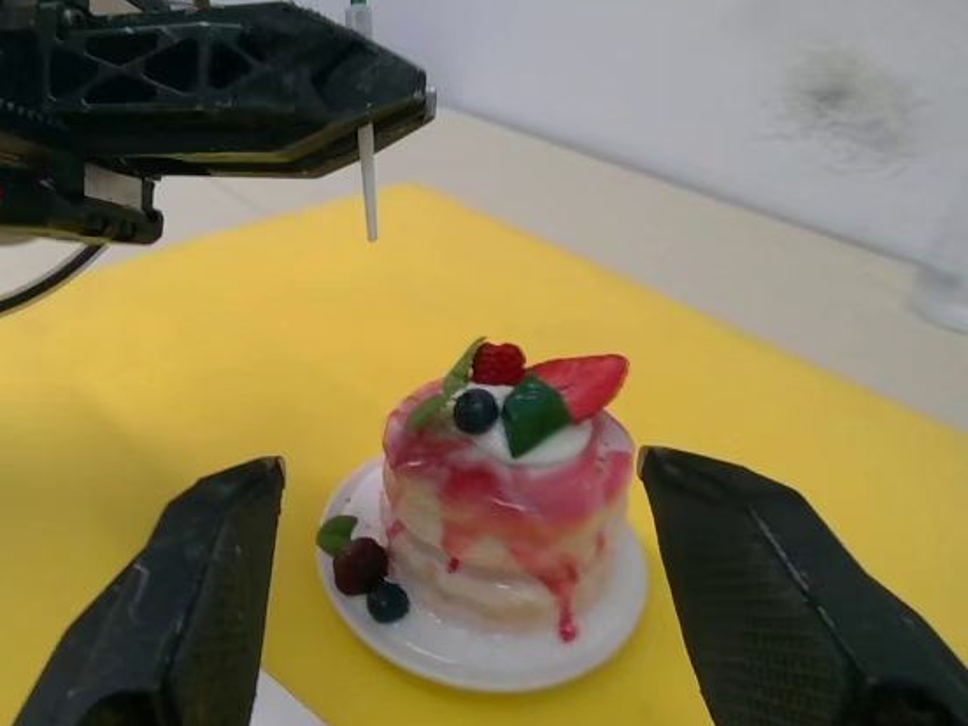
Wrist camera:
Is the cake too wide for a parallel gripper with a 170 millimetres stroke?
Nope.

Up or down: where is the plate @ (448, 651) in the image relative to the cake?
Down.

